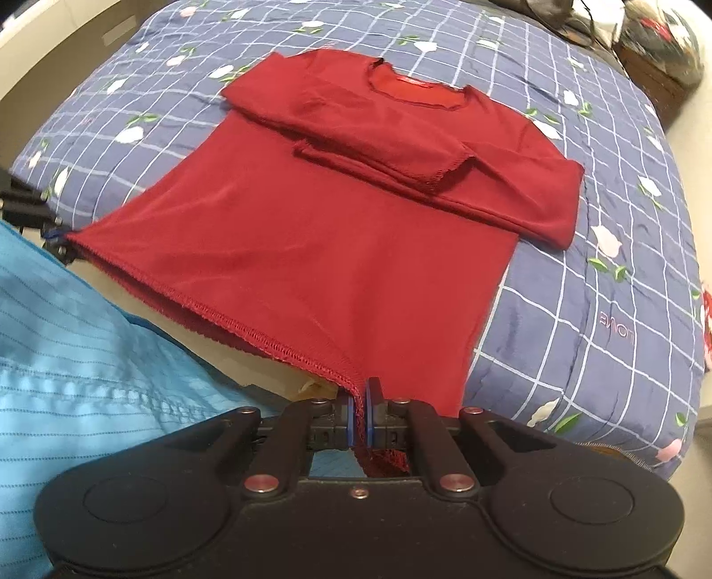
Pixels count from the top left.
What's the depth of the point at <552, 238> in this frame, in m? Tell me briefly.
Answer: About 0.311m.
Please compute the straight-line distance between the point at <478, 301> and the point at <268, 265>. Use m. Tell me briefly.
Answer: Around 0.194m, point to point.
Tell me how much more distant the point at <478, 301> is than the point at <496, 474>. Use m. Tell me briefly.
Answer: 0.231m farther.
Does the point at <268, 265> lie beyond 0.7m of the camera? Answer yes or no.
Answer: no
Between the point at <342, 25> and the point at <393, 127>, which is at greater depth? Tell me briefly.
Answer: The point at <342, 25>, by depth.
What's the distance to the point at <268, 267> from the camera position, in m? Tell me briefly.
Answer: The point at <268, 267> sits about 0.288m away.
